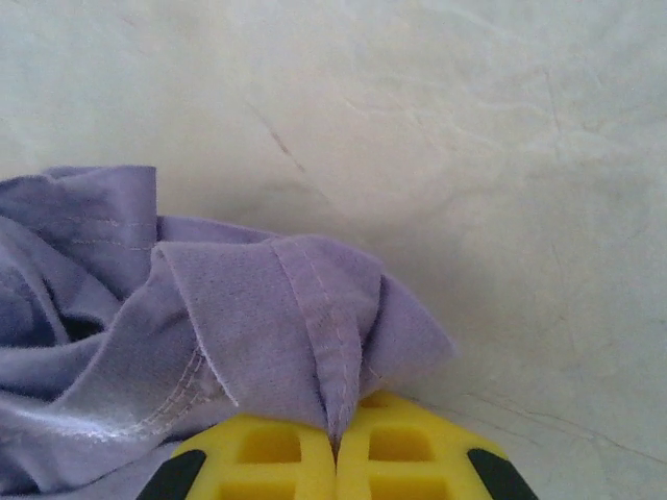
Question: what depth is the spot at (188, 115) at
Options: 14.8 cm | 10.2 cm | 7.1 cm | 21.3 cm
Answer: 14.8 cm

Question: What distance separates the spot at (201, 343) from the camera?
Options: 7.5 cm | 4.5 cm
Answer: 7.5 cm

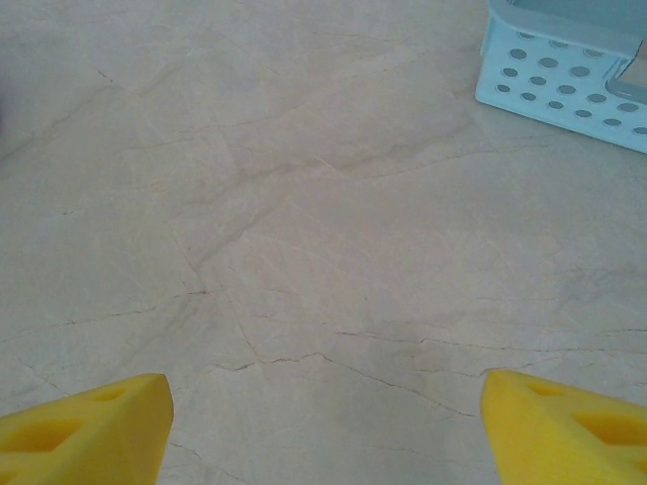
Question: what depth is the spot at (212, 333) at
Options: 24.6 cm | 44.3 cm
Answer: 24.6 cm

Question: What distance separates the spot at (240, 183) from the camera?
Options: 26.7 cm | 79.3 cm | 55.2 cm | 38.4 cm
Answer: 26.7 cm

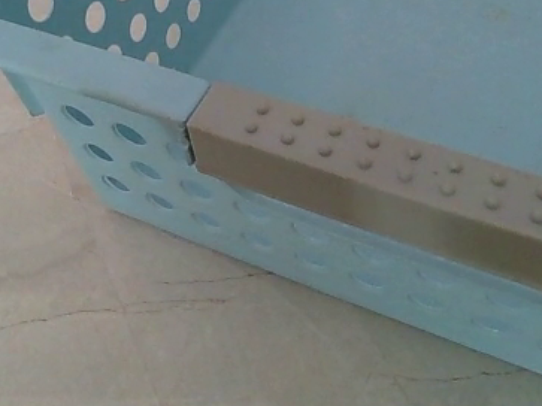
Question: what depth is the spot at (76, 276) at
Options: 17.5 cm | 10.2 cm
Answer: 17.5 cm

Question: What distance separates the spot at (24, 397) from the camera?
Options: 33.2 cm | 15.7 cm
Answer: 15.7 cm

